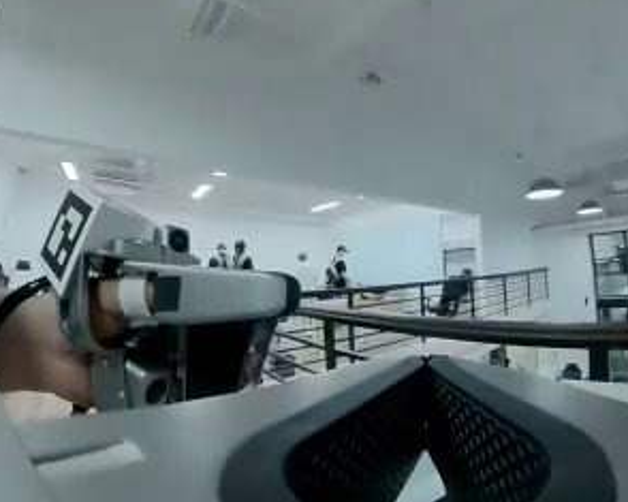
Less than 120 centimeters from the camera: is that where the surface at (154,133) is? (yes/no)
no

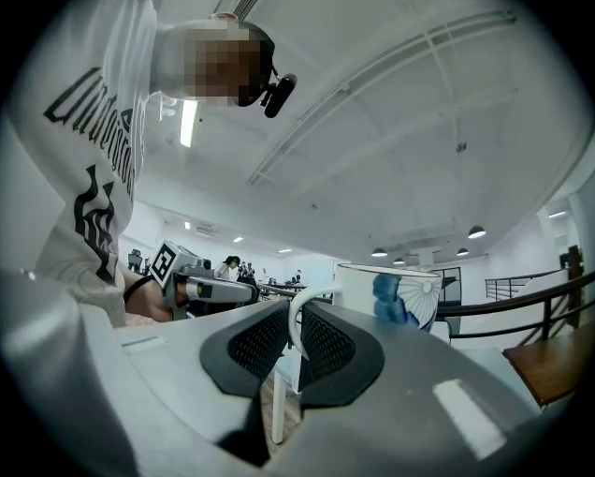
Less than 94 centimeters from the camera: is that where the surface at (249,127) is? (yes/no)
no

